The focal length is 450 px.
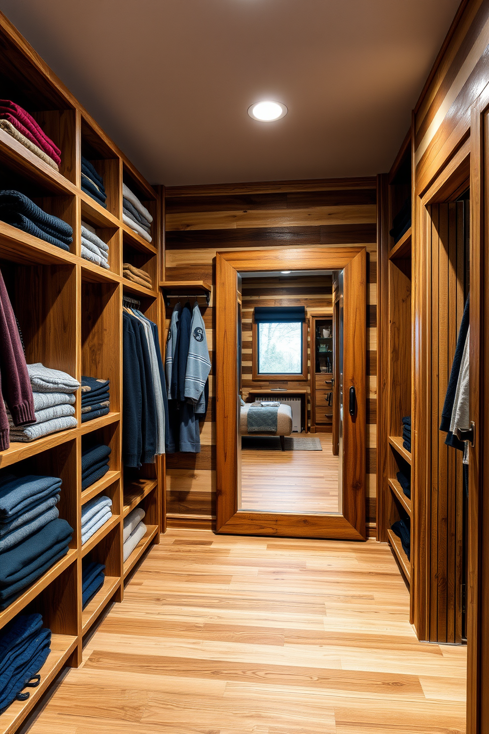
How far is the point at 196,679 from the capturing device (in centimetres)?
182

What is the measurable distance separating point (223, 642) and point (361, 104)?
2623mm

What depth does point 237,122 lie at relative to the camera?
2.40 meters

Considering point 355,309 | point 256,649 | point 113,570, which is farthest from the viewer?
point 355,309

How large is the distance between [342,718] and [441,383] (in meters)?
1.35

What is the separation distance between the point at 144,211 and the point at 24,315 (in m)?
1.31

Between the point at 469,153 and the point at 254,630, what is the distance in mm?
2159

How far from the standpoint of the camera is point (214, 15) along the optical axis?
162cm

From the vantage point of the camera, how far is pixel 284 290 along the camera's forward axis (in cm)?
573

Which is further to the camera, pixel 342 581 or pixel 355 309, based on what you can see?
pixel 355 309

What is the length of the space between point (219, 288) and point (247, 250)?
1.10 feet

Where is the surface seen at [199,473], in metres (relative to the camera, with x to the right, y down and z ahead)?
(-0.33, 0.79, 3.37)

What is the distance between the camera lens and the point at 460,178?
1.71 m

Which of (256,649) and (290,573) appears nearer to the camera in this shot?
(256,649)

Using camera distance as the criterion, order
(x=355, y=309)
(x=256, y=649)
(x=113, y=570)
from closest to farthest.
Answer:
(x=256, y=649)
(x=113, y=570)
(x=355, y=309)

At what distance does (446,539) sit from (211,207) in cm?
259

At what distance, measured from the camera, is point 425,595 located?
207 cm

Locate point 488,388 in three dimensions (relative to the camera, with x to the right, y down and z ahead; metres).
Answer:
(0.69, 0.06, 1.29)

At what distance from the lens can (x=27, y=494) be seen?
1589 millimetres

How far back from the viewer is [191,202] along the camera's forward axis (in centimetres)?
334

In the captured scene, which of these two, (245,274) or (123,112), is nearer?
(123,112)

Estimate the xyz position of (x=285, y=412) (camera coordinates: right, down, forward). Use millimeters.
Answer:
(453, 508, 5066)

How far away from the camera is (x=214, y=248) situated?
10.9ft
